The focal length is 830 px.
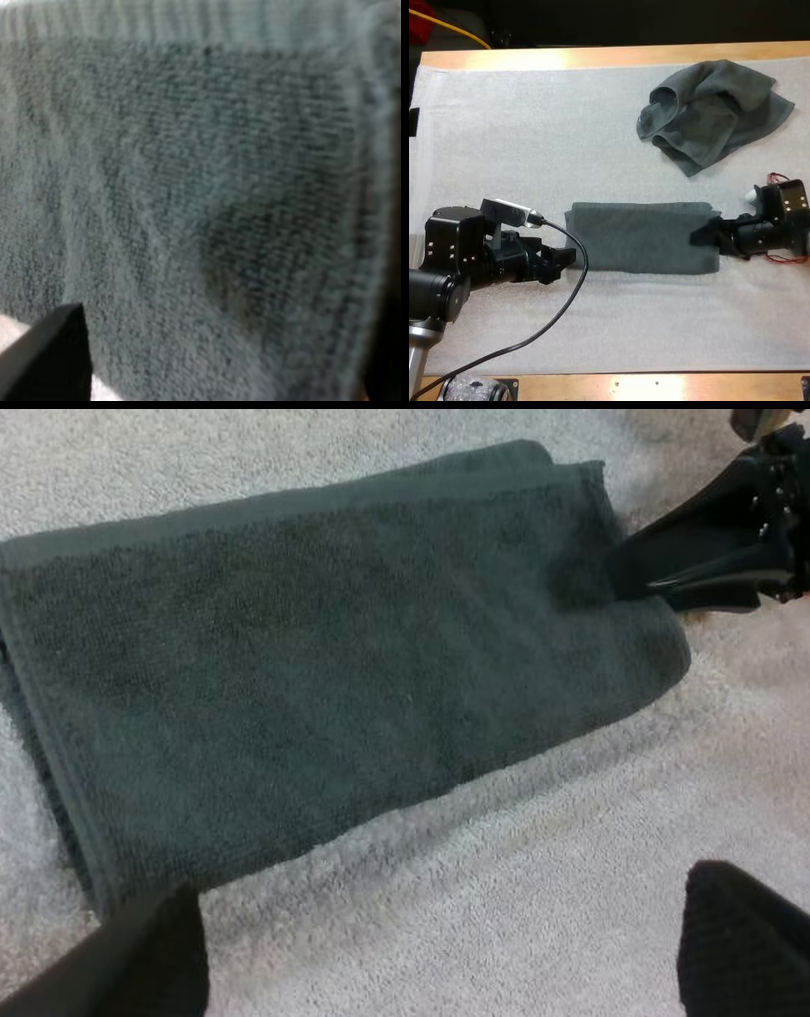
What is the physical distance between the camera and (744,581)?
37.1cm

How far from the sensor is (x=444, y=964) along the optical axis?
12.61 inches

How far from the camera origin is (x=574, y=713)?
0.379 metres

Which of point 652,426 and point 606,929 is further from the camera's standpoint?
point 652,426

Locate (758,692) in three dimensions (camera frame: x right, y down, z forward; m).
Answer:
(0.188, -0.011, 0.443)

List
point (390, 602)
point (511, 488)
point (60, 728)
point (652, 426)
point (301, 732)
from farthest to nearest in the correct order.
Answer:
point (652, 426) > point (511, 488) > point (390, 602) > point (301, 732) > point (60, 728)

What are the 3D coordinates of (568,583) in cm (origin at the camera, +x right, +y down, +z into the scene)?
(7.9, -6.3, 39.9)

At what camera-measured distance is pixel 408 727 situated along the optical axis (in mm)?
339

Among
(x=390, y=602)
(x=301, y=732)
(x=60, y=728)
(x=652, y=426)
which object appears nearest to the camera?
(x=60, y=728)

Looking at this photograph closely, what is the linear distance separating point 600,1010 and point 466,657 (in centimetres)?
15.9

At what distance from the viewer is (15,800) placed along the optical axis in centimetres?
27.3

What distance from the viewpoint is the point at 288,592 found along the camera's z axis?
337 mm

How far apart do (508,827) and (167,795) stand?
0.142m

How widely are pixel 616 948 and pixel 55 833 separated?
231 mm

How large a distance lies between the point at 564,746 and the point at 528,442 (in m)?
0.157

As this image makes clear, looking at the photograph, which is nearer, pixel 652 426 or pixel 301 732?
pixel 301 732

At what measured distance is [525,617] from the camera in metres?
0.384

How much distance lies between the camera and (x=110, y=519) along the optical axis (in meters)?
0.316

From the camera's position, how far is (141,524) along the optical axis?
31.9 centimetres

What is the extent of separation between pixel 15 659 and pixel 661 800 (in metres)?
0.281

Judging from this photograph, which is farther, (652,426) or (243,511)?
(652,426)

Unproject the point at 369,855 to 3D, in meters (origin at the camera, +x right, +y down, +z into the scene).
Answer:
(-0.014, 0.055, 0.319)

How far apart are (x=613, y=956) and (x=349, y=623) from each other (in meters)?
0.181
